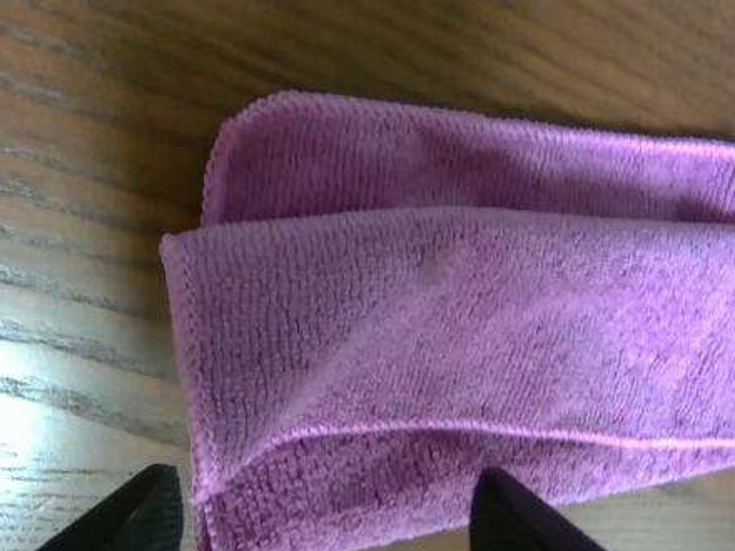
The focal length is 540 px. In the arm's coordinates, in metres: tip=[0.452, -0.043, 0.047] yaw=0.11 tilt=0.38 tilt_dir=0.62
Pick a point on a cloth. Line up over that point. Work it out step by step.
Cloth: at (523, 298)
Where the gripper would land: (276, 420)
Offset right in the picture ≈ 0.073 m
Offset up in the picture ≈ 0.019 m
Picture right, in the arm's axes = (cos(yaw), sin(yaw)) = (cos(0.11), sin(0.11)) = (0.994, 0.110)
Picture up, in the arm's axes = (-sin(yaw), cos(yaw)) = (-0.110, 0.994)
Move = offset right · picture right + offset up · picture up = 0.073 · (0.994, 0.110) + 0.019 · (-0.110, 0.994) = (0.070, 0.027) m
Target = tip + move = (0.452, -0.043) + (0.070, 0.027) = (0.522, -0.016) m
Distance to move = √(0.070² + 0.027²) = 0.075 m
Lined up to begin with (within 0.02 m)? 0.075 ≥ 0.02, so no
